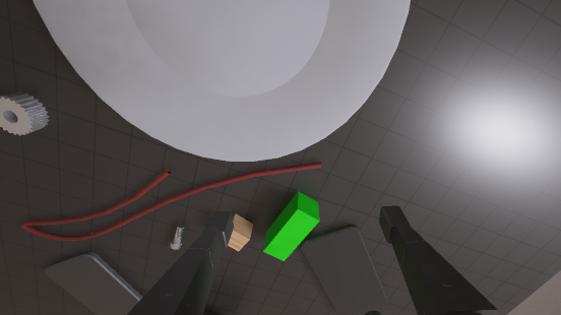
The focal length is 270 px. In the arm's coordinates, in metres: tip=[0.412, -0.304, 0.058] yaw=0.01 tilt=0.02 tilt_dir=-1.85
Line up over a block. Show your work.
Block: at (292, 227)
Where the gripper would land: (304, 136)
Offset right in the image: about -0.015 m
Offset up in the image: about -0.094 m
Image right, in the arm's axes = (cos(yaw), sin(yaw)) = (cos(0.01), sin(0.01)) = (1.000, 0.010)
Image up, in the arm's axes = (-sin(yaw), cos(yaw)) = (-0.010, 1.000)
Move = offset right * image right + offset up * image up = -0.015 * (1.000, 0.010) + (-0.094) * (-0.010, 1.000) = (-0.014, -0.094) m
Goal = tip + move = (0.412, -0.304) + (-0.014, -0.094) = (0.398, -0.398) m
Distance to move = sqrt((-0.014)^2 + (-0.094)^2) = 0.095 m
Lined up before the move (within 0.02 m)? 0.095 >= 0.02, so no
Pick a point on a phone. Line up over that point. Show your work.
Phone: at (96, 287)
Where the gripper would land: (304, 136)
Offset right in the image: about -0.278 m
Offset up in the image: about -0.205 m
Image right, in the arm's axes = (cos(yaw), sin(yaw)) = (cos(0.01), sin(0.01)) = (1.000, 0.010)
Image up, in the arm's axes = (-sin(yaw), cos(yaw)) = (-0.010, 1.000)
Move = offset right * image right + offset up * image up = -0.278 * (1.000, 0.010) + (-0.205) * (-0.010, 1.000) = (-0.276, -0.208) m
Goal = tip + move = (0.412, -0.304) + (-0.276, -0.208) = (0.136, -0.512) m
Distance to move = sqrt((-0.276)^2 + (-0.208)^2) = 0.346 m
Lined up before the move (within 0.02 m)? 0.346 >= 0.02, so no
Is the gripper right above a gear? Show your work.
Gear: at (20, 107)
Where the gripper would land: (304, 136)
Offset right in the image: about -0.240 m
Offset up in the image: about 0.032 m
Image right, in the arm's axes = (cos(yaw), sin(yaw)) = (cos(0.01), sin(0.01)) = (1.000, 0.010)
Image up, in the arm's axes = (-sin(yaw), cos(yaw)) = (-0.010, 1.000)
Move = offset right * image right + offset up * image up = -0.240 * (1.000, 0.010) + 0.032 * (-0.010, 1.000) = (-0.240, 0.030) m
Goal = tip + move = (0.412, -0.304) + (-0.240, 0.030) = (0.172, -0.274) m
Distance to move = sqrt((-0.240)^2 + 0.030^2) = 0.242 m
Lined up (within 0.02 m)? 0.242 >= 0.02, so no
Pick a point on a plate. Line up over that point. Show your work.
Plate: at (225, 25)
Where the gripper would land: (304, 136)
Offset right in the image: about -0.060 m
Offset up in the image: about 0.089 m
Image right, in the arm's axes = (cos(yaw), sin(yaw)) = (cos(0.01), sin(0.01)) = (1.000, 0.010)
Image up, in the arm's axes = (-sin(yaw), cos(yaw)) = (-0.010, 1.000)
Move = offset right * image right + offset up * image up = -0.060 * (1.000, 0.010) + 0.089 * (-0.010, 1.000) = (-0.061, 0.088) m
Goal = tip + move = (0.412, -0.304) + (-0.061, 0.088) = (0.351, -0.216) m
Distance to move = sqrt((-0.061)^2 + 0.088^2) = 0.107 m
Lined up before the move (within 0.02 m)? 0.107 >= 0.02, so no
